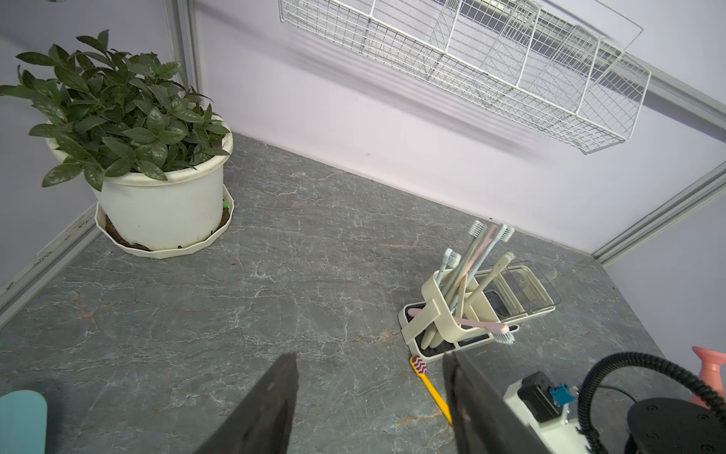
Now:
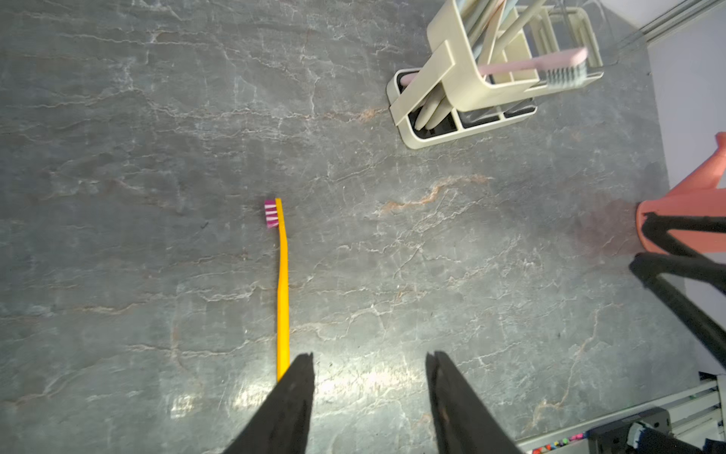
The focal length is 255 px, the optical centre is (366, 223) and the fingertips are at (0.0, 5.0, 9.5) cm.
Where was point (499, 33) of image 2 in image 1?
[466, 295]
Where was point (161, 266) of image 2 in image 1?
out of view
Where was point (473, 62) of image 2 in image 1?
[451, 315]
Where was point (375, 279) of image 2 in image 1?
out of view
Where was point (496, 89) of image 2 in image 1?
[470, 331]
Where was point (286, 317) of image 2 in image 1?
out of view
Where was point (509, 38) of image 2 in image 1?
[473, 297]
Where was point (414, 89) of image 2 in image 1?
[417, 322]
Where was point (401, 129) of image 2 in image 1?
[410, 348]
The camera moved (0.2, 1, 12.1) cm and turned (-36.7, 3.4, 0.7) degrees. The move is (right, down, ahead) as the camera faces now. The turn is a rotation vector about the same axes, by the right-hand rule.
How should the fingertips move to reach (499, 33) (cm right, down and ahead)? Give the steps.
In image 1: (466, 295)
Lens distortion: small, but non-square pixels can throw off triangulation
Depth ≈ 21.6 cm
Right of the camera ≈ 11.3 cm
Down from the camera ≈ -15.1 cm
Offset = (right, down, depth) - fingertips = (11.3, -15.1, 21.6) - (0.0, 5.0, 9.5) = (11.3, -20.1, 12.1) cm
Between the fingers? no
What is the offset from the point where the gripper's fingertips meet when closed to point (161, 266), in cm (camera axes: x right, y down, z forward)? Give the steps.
In image 1: out of view, so can't triangulate
Depth ≈ 19.5 cm
Right of the camera ≈ -15.7 cm
Down from the camera ≈ 3.1 cm
Offset = (right, down, depth) - fingertips = (-15.7, 3.1, 19.5) - (0.0, 5.0, 9.5) = (-15.7, -1.9, 10.0) cm
Between the fingers? no
